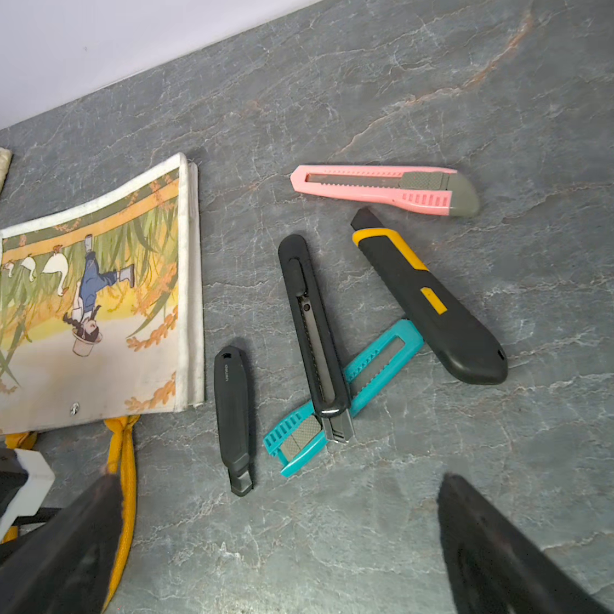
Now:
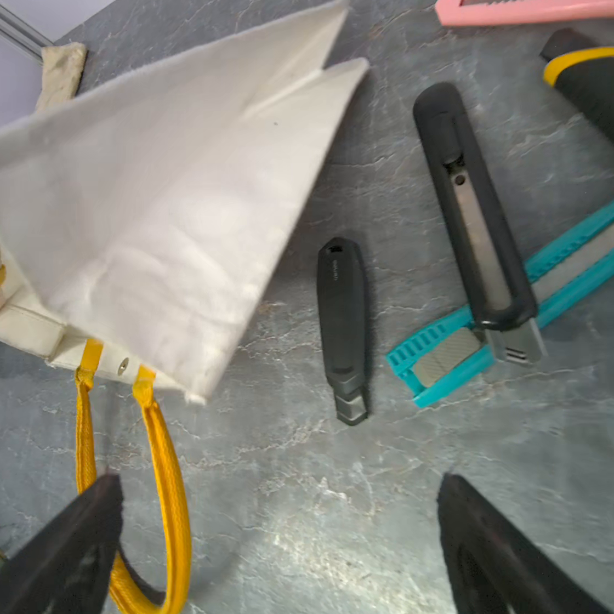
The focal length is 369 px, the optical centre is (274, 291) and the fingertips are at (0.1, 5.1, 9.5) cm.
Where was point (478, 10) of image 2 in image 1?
[316, 186]
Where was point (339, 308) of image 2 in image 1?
[229, 403]
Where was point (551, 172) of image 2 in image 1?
[362, 302]
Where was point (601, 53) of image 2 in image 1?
[380, 232]
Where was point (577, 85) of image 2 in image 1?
[368, 250]
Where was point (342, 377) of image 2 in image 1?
[234, 457]
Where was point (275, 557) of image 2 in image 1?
out of view
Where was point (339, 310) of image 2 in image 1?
[229, 404]
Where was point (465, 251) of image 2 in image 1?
[309, 359]
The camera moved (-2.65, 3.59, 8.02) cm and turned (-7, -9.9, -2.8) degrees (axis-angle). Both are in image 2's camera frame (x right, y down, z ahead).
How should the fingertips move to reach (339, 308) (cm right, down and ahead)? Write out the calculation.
Same point in image 1: (229, 403)
Lens distortion: small
Without the rotation = (229, 403) rotated by (7, 9.9, 2.8) degrees = (289, 354)
Parallax in x = 289 - 339 = -50 px
Pixels from centre = 289 - 274 = 15 px
Depth = (focal length · move right - pixels from centre · move ahead) / parallax = (369 · (-2.65) - 15 · 8.02) / (-50) = (-977.85 - 120.3) / (-50) = -1098.15 / (-50) = 22.0 cm
Right of the camera = (x - centre x) · depth / focal length = (339 - 274) · 22.0 / 369 = 3.9 cm
Down from the camera = (y - centre y) · depth / focal length = (308 - 291) · 22.0 / 369 = 1.0 cm
Offset = (right, down, depth) - fingertips = (3.9, 1.0, 22.0) - (0.1, 5.1, 9.5) = (3.8, -4.1, 12.5) cm
Would the fingertips close on that exact spot? no
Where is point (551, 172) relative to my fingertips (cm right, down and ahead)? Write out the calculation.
Same point in image 1: (362, 302)
Lens distortion: small
Without the rotation = (362, 302) rotated by (7, 9.9, 2.8) degrees = (434, 262)
Parallax in x = 434 - 551 = -117 px
Pixels from centre = 434 - 274 = 160 px
Depth = (focal length · move right - pixels from centre · move ahead) / parallax = (369 · (-2.65) - 160 · 8.02) / (-117) = (-977.85 - 1283.2) / (-117) = -2261.05 / (-117) = 19.3 cm
Right of the camera ≈ 14.5 cm
Down from the camera ≈ -5.8 cm
Offset = (right, down, depth) - fingertips = (14.5, -5.8, 19.3) - (0.1, 5.1, 9.5) = (14.4, -10.9, 9.8) cm
Would the fingertips close on that exact spot? no
